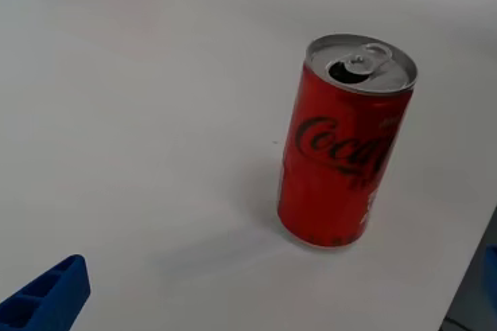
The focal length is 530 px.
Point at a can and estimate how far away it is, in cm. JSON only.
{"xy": [349, 106], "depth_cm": 22.5}
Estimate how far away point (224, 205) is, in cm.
29.4
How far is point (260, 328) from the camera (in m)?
0.234
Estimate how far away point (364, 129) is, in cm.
23.1
